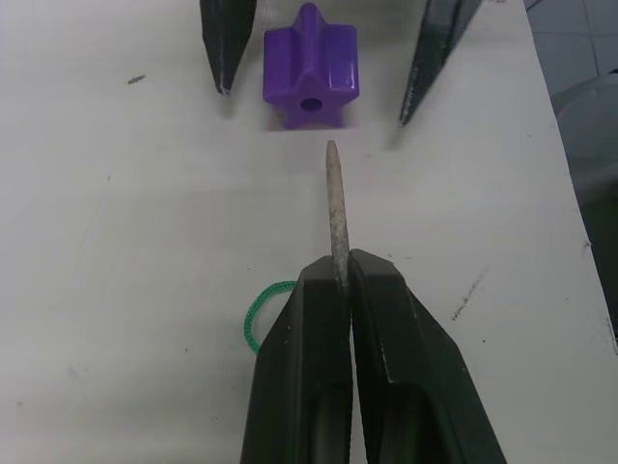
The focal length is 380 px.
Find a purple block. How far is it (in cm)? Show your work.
Pixel: (312, 55)
Endpoints: (263, 67), (356, 63)
Apparent size = √((356 - 263)² + (67 - 63)²) = 93 px
Actual size ≈ 3.0 cm
Depth = focal length · actual size / apparent size = 380 · 3.0 / 93 = 12.3 cm
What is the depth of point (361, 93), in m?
0.142
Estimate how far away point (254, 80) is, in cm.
14.6
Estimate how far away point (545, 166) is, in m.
0.130
